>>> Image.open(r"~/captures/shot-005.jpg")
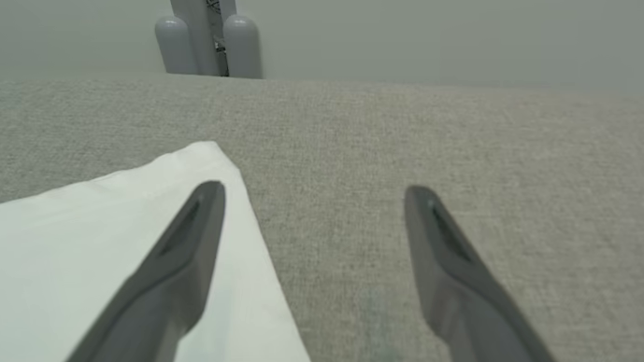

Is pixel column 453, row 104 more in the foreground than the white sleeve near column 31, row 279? nope
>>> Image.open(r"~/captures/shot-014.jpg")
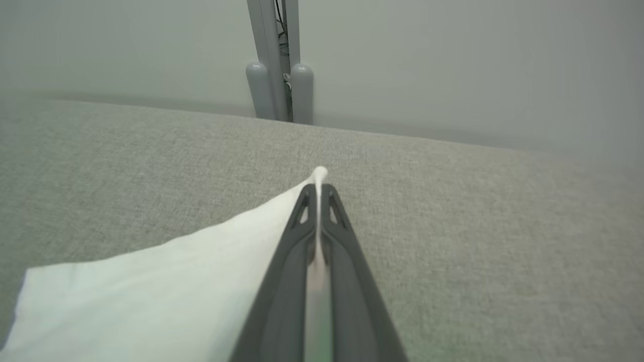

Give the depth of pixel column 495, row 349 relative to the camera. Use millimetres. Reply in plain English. Pixel column 495, row 349 sits 104 mm from the camera.
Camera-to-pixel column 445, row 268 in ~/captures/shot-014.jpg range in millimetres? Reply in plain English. Pixel column 445, row 268 in ~/captures/shot-014.jpg sits 122 mm from the camera.
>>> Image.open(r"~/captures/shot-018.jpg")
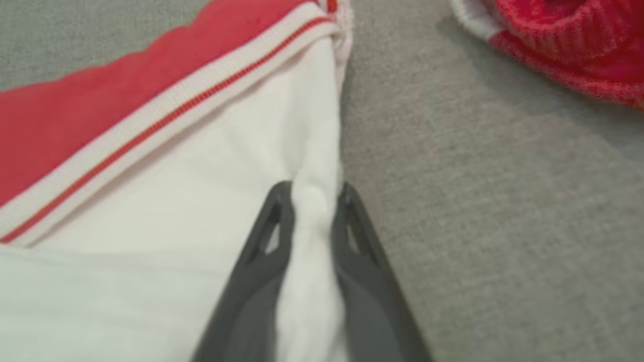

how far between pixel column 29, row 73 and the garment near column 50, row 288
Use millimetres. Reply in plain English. In the real scene, pixel column 29, row 73 and the garment near column 50, row 288 are separated by 94 mm, point to point.
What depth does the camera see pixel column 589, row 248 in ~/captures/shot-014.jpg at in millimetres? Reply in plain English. The camera sees pixel column 589, row 248 in ~/captures/shot-014.jpg at a depth of 138 mm.
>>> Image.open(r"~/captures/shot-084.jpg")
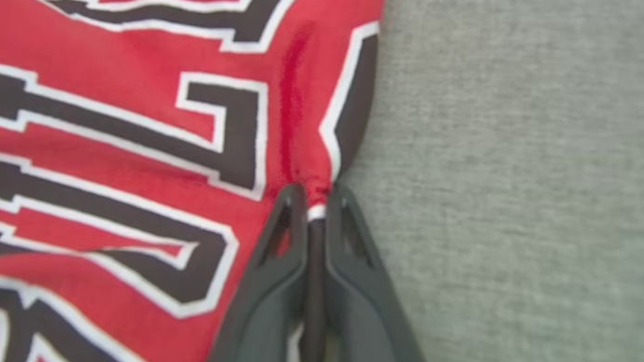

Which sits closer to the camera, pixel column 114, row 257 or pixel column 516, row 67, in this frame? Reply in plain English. Of pixel column 114, row 257 and pixel column 516, row 67, the lower depth value goes to pixel column 114, row 257.
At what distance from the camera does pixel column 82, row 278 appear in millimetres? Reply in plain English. In this image, the depth of pixel column 82, row 278 is roughly 84 mm.
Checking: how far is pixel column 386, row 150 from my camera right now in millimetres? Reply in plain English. Measured from the camera, pixel column 386, row 150 is 102 mm away.
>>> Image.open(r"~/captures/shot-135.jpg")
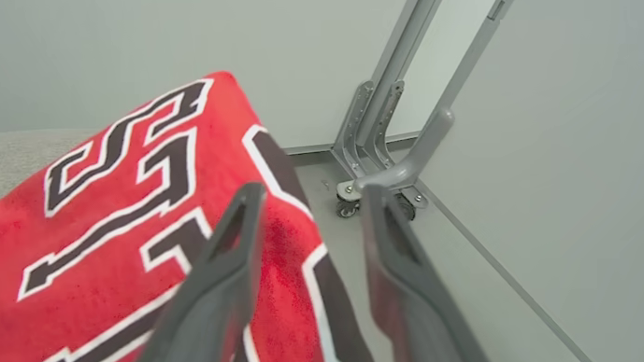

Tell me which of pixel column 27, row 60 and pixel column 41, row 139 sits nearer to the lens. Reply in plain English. Of pixel column 27, row 60 and pixel column 41, row 139, nearest the camera position is pixel column 41, row 139.
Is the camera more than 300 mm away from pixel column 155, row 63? yep
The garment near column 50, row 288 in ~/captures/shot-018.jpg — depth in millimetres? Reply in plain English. The distance from the camera to the garment near column 50, row 288 in ~/captures/shot-018.jpg is 107 mm.
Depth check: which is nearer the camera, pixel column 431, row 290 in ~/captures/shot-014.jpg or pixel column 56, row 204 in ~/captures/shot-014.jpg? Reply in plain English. Between pixel column 431, row 290 in ~/captures/shot-014.jpg and pixel column 56, row 204 in ~/captures/shot-014.jpg, the one that comes first in depth is pixel column 431, row 290 in ~/captures/shot-014.jpg.
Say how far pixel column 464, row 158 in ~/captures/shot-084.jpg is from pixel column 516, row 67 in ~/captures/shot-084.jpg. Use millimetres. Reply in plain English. The real-world distance between pixel column 464, row 158 in ~/captures/shot-084.jpg and pixel column 516, row 67 in ~/captures/shot-084.jpg is approximately 29 mm.
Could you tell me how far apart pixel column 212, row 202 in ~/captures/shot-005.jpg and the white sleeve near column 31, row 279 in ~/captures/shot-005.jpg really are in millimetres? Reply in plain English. As the crow flies, pixel column 212, row 202 in ~/captures/shot-005.jpg to the white sleeve near column 31, row 279 in ~/captures/shot-005.jpg is 102 mm.
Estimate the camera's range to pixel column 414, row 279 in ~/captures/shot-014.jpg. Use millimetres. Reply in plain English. The distance from the camera to pixel column 414, row 279 in ~/captures/shot-014.jpg is 118 mm.
